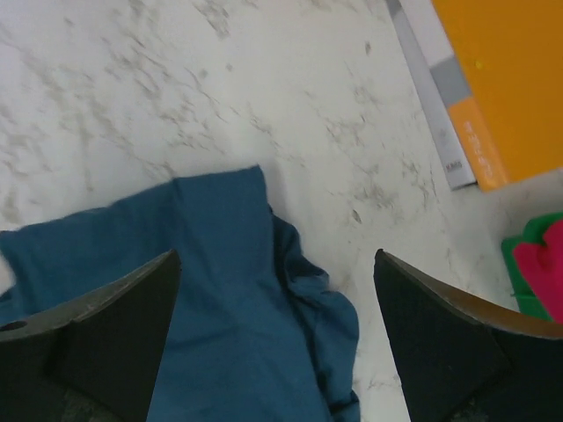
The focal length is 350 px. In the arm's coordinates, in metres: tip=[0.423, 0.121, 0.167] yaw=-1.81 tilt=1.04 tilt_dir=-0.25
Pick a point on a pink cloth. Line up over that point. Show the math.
Pink cloth: pixel (540, 261)
Spot straight below the gripper: (274, 265)
Offset right in the picture ≈ 0.181 m
Offset up in the picture ≈ 0.000 m
Picture right, in the arm's axes = (cos(yaw), sin(yaw)) = (cos(-1.81), sin(-1.81)) = (-0.237, -0.972)
Picture up, in the arm's axes = (-sin(yaw), cos(yaw)) = (0.972, -0.237)
Move = offset right × picture right + offset up × picture up = 0.181 × (-0.237, -0.972) + 0.000 × (0.972, -0.237) = (-0.043, -0.176) m
Target = tip + move = (0.423, 0.121) + (-0.043, -0.176) = (0.380, -0.055) m
Length of the move = √((-0.043)² + (-0.176)²) = 0.181 m
Lined up before moving (within 0.02 m)? 0.181 ≥ 0.02, so no
